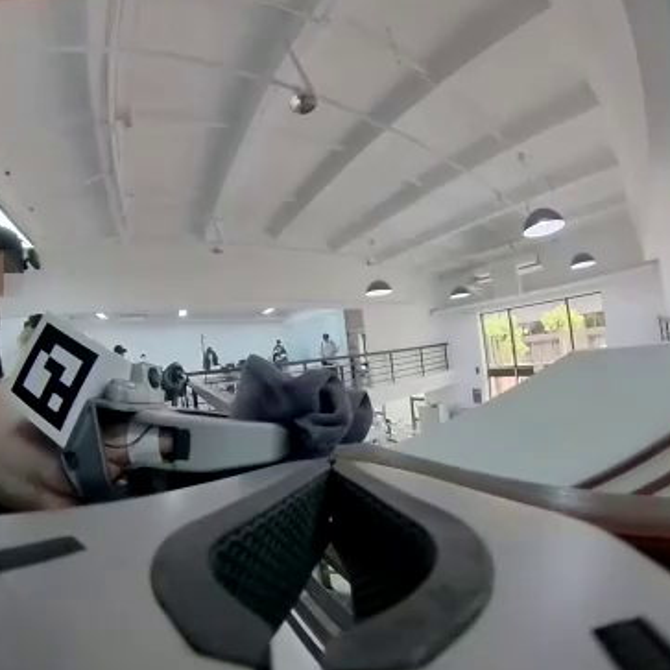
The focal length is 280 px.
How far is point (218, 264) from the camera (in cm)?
495.3
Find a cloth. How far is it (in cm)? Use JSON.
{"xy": [323, 414], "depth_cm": 17.6}
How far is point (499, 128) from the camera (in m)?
2.846
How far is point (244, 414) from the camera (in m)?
0.189
